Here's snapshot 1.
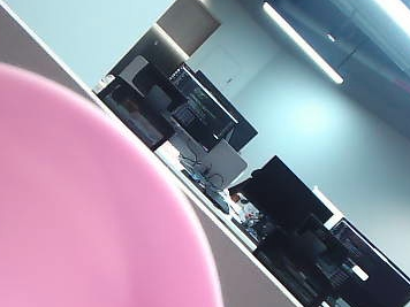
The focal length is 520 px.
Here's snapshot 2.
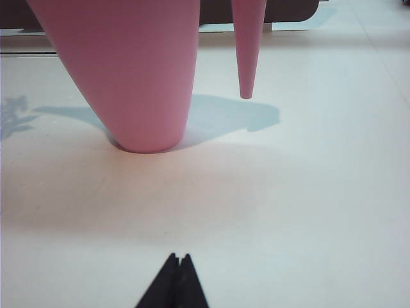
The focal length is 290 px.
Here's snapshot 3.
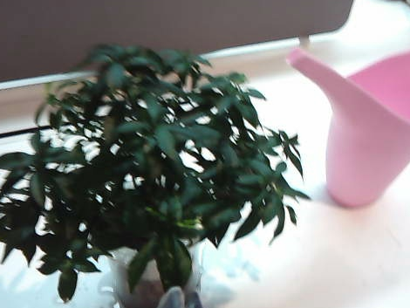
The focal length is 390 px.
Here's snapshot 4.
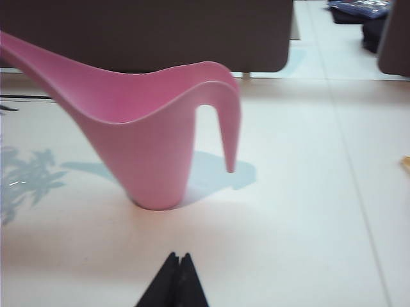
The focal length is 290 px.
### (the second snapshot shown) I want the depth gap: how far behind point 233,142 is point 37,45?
By about 0.36 m.

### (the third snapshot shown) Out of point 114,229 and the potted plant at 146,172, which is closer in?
That's the potted plant at 146,172.

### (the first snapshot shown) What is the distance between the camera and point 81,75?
2.13 m or so.

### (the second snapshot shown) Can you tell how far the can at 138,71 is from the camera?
It's about 0.25 m away.

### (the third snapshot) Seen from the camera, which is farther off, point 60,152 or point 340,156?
It's point 340,156.

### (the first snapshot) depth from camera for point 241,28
5.79 m from the camera.

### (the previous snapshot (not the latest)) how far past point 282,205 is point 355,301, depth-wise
Around 0.23 m, I think.

